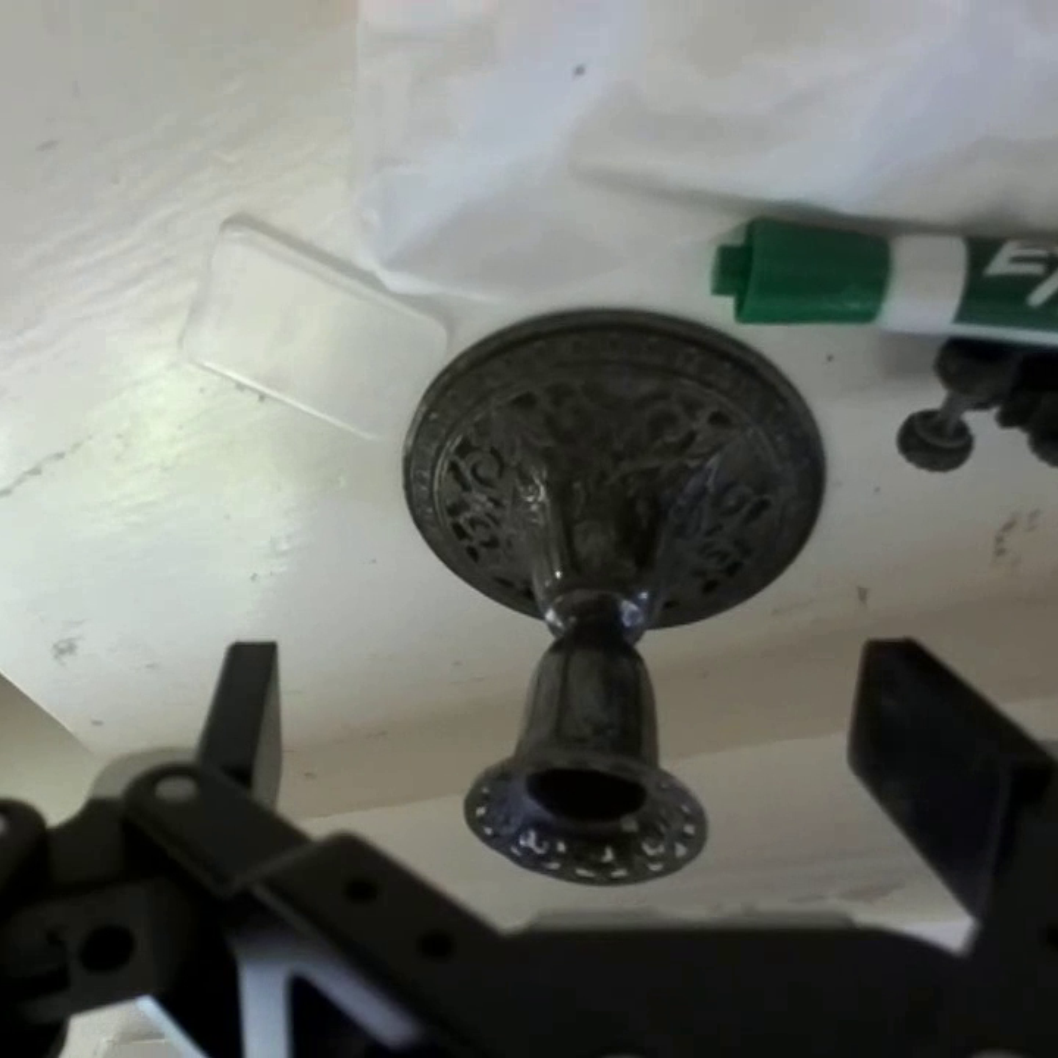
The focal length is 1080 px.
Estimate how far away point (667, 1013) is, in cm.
8.4
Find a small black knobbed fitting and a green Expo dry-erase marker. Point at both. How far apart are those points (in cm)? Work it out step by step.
Small black knobbed fitting: at (1055, 388), depth ≈ 19.7 cm
Green Expo dry-erase marker: at (805, 272), depth ≈ 18.8 cm
Gap across the image ≈ 5.3 cm
Depth gap = 19.7 − 18.8 = 0.9 cm
Straight-line distance = √(gap across the image² + depth gap²) = √(5.3² + 0.9²) = 5.4 cm
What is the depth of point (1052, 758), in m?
0.126
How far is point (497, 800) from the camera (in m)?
0.195
